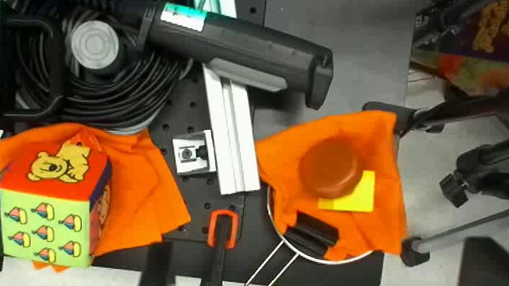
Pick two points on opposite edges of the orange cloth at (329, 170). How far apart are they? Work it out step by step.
Physical size ≈ 14.7 cm
Endpoints: (324, 118), (338, 260)
Size in pixels = √((338 - 324)² + (260 - 118)²) = 143 px
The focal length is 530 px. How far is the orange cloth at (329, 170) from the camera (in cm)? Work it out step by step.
Depth = focal length × physical size / size in pixels = 530 × 14.7 / 143 = 54.5 cm
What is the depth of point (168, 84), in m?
0.52
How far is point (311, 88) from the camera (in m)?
0.45
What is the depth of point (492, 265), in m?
0.14
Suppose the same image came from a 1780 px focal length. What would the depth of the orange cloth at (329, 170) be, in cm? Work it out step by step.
Depth = focal length × physical size / size in pixels = 1780 × 14.7 / 143 = 183.0 cm
